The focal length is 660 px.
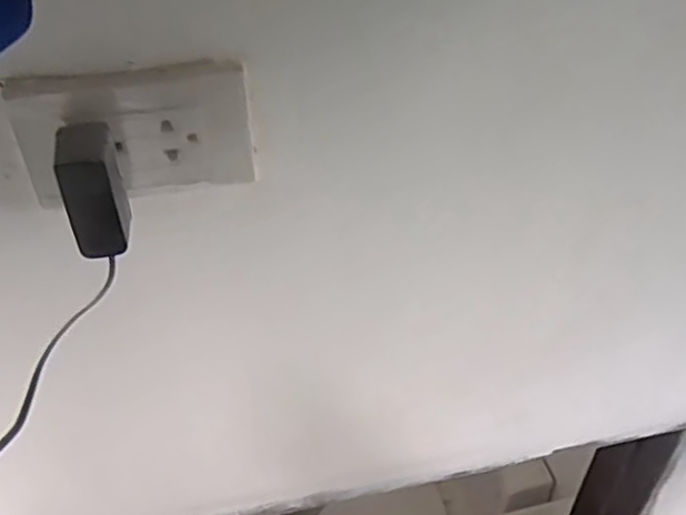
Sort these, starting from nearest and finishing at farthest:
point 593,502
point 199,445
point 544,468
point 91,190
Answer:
point 91,190, point 199,445, point 593,502, point 544,468

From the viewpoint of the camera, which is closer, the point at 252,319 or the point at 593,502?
the point at 252,319

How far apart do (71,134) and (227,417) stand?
378 mm

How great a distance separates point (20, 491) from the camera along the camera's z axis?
55.1 centimetres

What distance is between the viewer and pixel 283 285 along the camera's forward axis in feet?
2.176

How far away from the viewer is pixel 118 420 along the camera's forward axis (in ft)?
1.929

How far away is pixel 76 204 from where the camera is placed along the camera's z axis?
31.1 centimetres

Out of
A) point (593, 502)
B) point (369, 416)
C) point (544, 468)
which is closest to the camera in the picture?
point (369, 416)

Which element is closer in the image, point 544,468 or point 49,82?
point 49,82

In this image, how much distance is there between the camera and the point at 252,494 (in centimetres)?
62.5

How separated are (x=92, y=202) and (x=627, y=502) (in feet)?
2.889

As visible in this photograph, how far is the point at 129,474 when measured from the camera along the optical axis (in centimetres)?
59.7

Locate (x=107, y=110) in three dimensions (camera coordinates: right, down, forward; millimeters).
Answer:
(-121, -76, 338)

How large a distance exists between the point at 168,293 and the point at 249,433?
6.19 inches

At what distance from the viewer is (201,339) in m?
0.623

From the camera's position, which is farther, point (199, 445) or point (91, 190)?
point (199, 445)

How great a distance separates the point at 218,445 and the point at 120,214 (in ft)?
1.188

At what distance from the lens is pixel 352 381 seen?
0.686 meters

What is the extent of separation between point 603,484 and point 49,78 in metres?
0.888

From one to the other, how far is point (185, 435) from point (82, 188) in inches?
14.51

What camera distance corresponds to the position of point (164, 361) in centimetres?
60.8

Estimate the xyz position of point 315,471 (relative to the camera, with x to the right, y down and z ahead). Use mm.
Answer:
(-27, 213, 654)

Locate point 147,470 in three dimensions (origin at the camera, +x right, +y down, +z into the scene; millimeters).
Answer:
(-180, 195, 603)
